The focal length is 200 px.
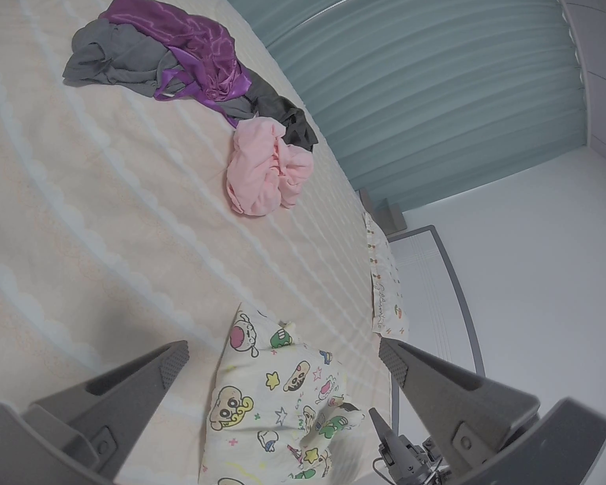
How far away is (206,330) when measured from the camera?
20.0 cm

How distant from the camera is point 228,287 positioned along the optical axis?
24.5cm

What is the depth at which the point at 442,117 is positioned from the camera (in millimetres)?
1154

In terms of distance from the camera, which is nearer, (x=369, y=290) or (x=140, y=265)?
(x=140, y=265)

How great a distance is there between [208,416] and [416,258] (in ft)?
4.831

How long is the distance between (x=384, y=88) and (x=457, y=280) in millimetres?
1287

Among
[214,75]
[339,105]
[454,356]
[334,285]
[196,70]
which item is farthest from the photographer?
[339,105]

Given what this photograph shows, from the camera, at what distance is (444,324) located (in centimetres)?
95.8

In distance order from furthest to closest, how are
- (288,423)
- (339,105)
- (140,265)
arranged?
(339,105) > (288,423) > (140,265)

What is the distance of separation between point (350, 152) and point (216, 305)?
60.40 inches

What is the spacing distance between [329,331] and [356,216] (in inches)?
30.96

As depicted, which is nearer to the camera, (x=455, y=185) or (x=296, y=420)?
(x=296, y=420)

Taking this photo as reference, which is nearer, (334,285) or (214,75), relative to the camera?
(214,75)

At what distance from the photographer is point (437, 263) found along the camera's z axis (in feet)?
4.026

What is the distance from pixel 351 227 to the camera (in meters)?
0.925

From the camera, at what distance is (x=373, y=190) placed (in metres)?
1.683

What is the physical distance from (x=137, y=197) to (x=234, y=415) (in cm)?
24.0

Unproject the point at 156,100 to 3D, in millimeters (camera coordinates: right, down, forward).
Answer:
(-204, -206, 211)

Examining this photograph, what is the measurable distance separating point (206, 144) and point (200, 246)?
0.172 meters

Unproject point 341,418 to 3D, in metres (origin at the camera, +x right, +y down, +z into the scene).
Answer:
(0.065, 0.265, 0.249)

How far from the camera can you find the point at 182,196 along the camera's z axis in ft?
0.726

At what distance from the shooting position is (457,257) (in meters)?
1.185

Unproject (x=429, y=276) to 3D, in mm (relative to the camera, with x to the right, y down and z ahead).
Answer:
(813, 211, 1197)
